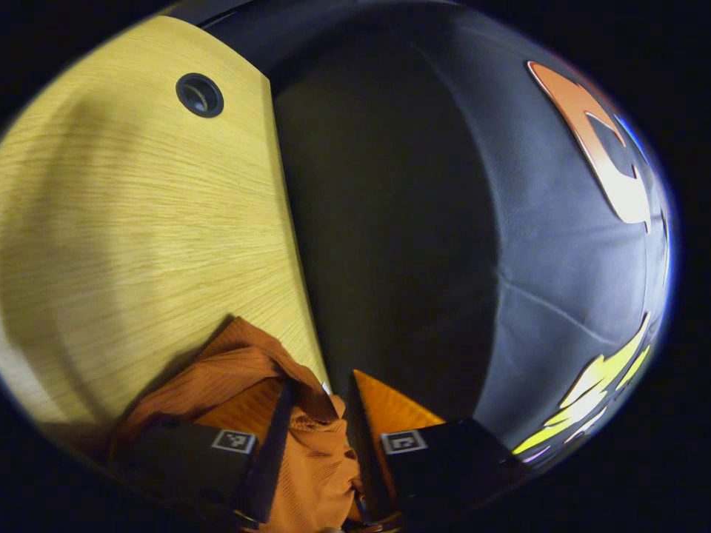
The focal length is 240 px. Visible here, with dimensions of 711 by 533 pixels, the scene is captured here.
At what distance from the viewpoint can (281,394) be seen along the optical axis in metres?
0.096

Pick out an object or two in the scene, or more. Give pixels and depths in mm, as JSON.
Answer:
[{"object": "bench", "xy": [138, 222], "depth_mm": 79}]

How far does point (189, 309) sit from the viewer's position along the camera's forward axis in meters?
0.108

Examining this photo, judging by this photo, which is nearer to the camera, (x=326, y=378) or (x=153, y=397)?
(x=153, y=397)

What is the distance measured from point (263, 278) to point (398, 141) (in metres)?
0.180

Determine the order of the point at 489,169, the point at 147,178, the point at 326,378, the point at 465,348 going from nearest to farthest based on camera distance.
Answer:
the point at 147,178
the point at 489,169
the point at 465,348
the point at 326,378

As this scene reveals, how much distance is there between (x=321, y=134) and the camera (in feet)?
0.681

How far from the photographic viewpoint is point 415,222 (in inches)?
7.52

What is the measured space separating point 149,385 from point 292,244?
0.202m

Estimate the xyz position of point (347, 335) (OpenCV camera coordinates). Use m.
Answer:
(-0.007, 0.087, 0.251)

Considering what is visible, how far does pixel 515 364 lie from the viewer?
177 millimetres

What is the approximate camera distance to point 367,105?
0.179 meters

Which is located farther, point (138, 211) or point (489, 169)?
point (489, 169)

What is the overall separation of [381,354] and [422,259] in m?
0.124

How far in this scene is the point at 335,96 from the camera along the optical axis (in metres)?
0.189

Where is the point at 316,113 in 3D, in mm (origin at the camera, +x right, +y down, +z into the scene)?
(-36, -188, 204)

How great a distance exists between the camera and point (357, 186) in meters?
0.206

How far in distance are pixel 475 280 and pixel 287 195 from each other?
213 millimetres
